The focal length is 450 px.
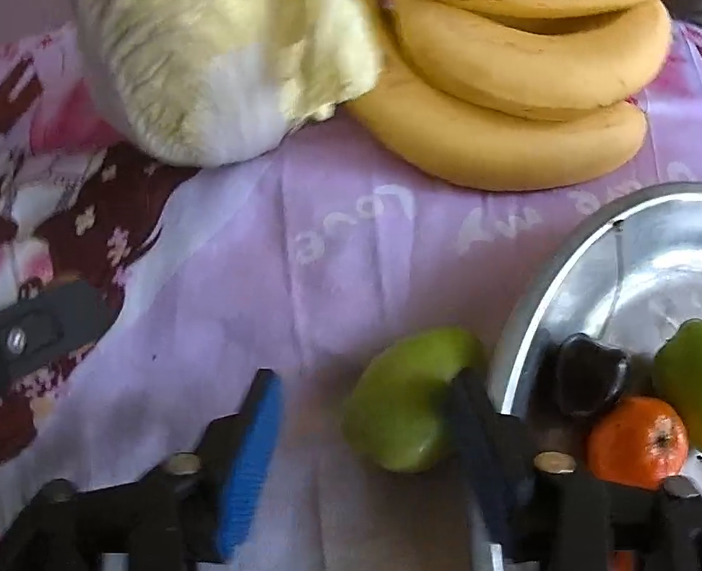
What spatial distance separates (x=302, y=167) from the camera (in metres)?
0.198

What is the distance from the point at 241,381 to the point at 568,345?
0.389 feet

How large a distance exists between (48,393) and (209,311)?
8.9 cm

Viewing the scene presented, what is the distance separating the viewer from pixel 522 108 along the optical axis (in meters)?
0.159

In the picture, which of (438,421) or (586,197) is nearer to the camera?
(438,421)

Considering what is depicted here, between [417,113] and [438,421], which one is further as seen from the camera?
[417,113]

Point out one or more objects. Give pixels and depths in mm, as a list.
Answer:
- green fruit (409, 415): 123 mm

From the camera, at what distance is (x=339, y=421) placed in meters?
0.152

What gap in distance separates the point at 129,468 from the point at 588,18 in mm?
276

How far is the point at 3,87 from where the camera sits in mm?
271

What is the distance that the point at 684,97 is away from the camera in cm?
21.5

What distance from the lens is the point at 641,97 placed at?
0.705 feet

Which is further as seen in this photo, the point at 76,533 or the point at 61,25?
the point at 61,25

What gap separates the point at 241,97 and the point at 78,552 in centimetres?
14.7

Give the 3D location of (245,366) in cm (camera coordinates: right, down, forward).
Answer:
(-4.0, 3.1, 16.3)

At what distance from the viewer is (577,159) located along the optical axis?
0.584 feet

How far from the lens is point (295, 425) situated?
0.500 feet

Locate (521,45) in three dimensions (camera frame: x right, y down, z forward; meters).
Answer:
(0.067, -0.094, 0.147)
